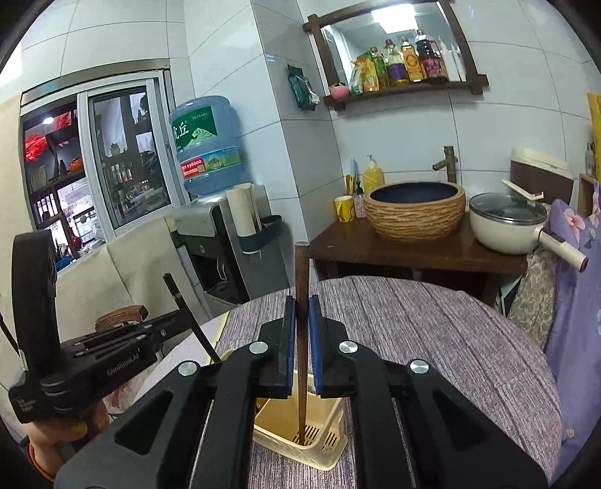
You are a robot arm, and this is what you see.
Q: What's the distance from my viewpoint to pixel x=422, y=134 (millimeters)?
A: Approximately 825 mm.
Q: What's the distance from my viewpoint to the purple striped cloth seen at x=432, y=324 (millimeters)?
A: Approximately 378 mm.
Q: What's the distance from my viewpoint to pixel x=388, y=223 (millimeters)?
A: Approximately 681 mm.
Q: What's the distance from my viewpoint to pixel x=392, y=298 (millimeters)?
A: Approximately 484 mm.
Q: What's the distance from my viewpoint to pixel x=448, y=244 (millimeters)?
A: Approximately 629 mm.
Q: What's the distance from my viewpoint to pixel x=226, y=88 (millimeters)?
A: Approximately 803 mm.
